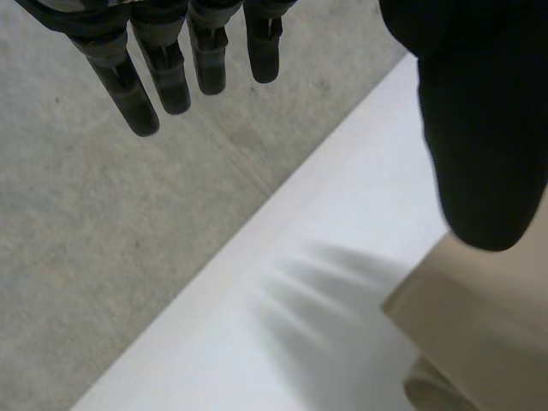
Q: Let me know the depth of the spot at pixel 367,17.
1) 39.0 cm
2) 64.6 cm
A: 2)
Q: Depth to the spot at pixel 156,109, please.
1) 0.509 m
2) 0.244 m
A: 1)
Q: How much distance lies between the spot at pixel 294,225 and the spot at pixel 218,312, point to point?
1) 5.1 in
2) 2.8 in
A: 1)
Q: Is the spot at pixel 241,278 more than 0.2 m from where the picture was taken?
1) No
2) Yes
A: 2)
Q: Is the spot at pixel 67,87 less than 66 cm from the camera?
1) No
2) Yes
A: 2)
